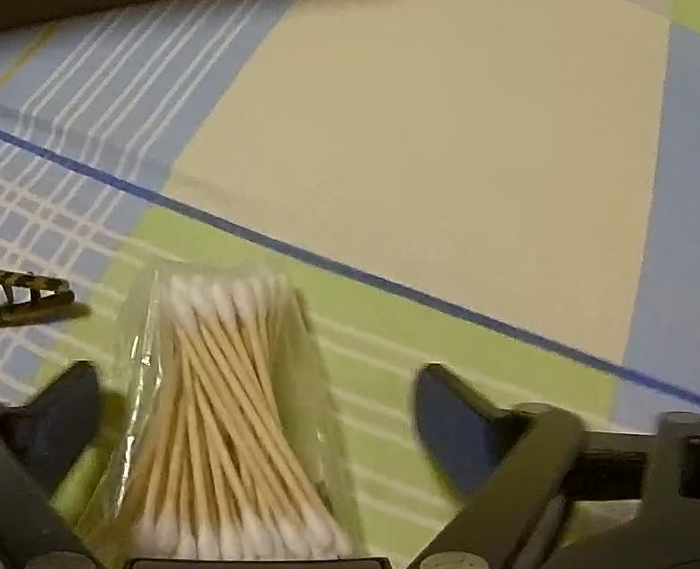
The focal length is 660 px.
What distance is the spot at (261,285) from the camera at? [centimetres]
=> Looking through the camera, the spot at (261,285) is about 15.2 cm away.
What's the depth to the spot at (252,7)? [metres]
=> Looking through the camera, the spot at (252,7) is about 0.234 m away.
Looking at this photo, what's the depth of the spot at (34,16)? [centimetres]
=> Relative to the camera, the spot at (34,16) sits at a depth of 21.6 cm.
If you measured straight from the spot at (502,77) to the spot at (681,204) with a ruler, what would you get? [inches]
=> The spot at (502,77) and the spot at (681,204) are 3.1 in apart.
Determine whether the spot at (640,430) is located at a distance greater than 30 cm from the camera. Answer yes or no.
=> no
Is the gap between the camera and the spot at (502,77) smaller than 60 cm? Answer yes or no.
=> yes
